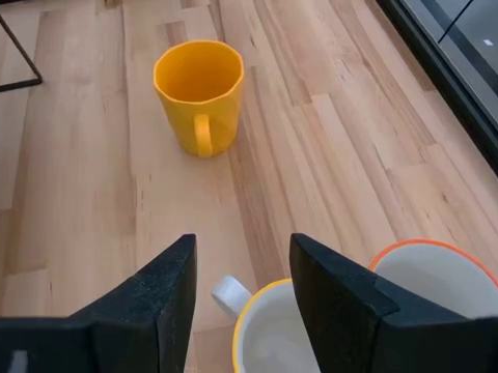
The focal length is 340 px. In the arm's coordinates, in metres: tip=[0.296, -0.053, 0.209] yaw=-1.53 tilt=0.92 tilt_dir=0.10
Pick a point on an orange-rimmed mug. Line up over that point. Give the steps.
Orange-rimmed mug: at (440, 292)
Spot straight below the gripper: (246, 317)
Offset right in the image ≈ 0.139 m
Offset up in the image ≈ 0.021 m
Image right, in the arm's axes = (cos(yaw), sin(yaw)) = (cos(-1.53), sin(-1.53)) = (0.041, -0.999)
Image up, in the arm's axes = (-sin(yaw), cos(yaw)) = (0.999, 0.041)
Move = offset right × image right + offset up × image up = 0.139 × (0.041, -0.999) + 0.021 × (0.999, 0.041) = (0.027, -0.138) m
New position = tip + move = (0.296, -0.053) + (0.027, -0.138) = (0.323, -0.191) m
Length of the move = √(0.027² + (-0.138)²) = 0.141 m
Already lined up (within 0.02 m)? 0.141 ≥ 0.02, so no
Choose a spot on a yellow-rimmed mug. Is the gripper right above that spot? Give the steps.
Yellow-rimmed mug: at (275, 332)
Spot straight below the gripper: (246, 317)
Offset right in the image ≈ 0.026 m
Offset up in the image ≈ 0.007 m, ignoring height (the point only appears below the landing spot because of the viewpoint)
Image right, in the arm's axes = (cos(yaw), sin(yaw)) = (cos(-1.53), sin(-1.53)) = (0.041, -0.999)
Image up, in the arm's axes = (-sin(yaw), cos(yaw)) = (0.999, 0.041)
Move = offset right × image right + offset up × image up = 0.026 × (0.041, -0.999) + 0.007 × (0.999, 0.041) = (0.008, -0.026) m
New position = tip + move = (0.296, -0.053) + (0.008, -0.026) = (0.304, -0.079) m
Length of the move = √(0.008² + (-0.026)²) = 0.027 m
Lined up (within 0.02 m)? 0.027 ≥ 0.02, so no
